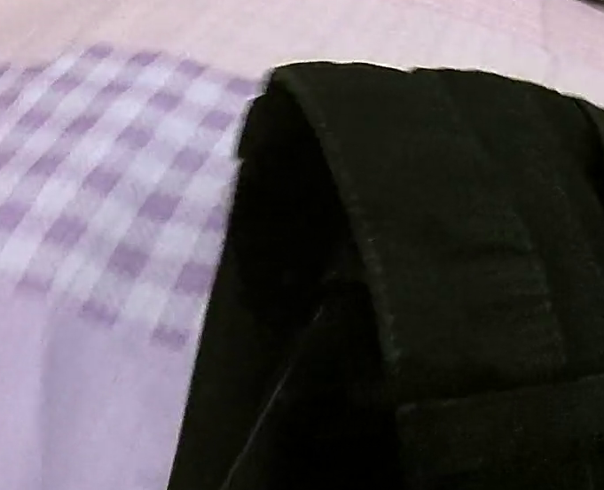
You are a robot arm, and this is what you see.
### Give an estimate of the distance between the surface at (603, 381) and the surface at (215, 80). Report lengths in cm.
19.8

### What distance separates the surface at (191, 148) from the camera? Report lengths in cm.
20.7

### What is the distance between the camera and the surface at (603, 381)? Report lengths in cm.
9.2

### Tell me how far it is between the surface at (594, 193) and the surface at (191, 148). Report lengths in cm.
14.3

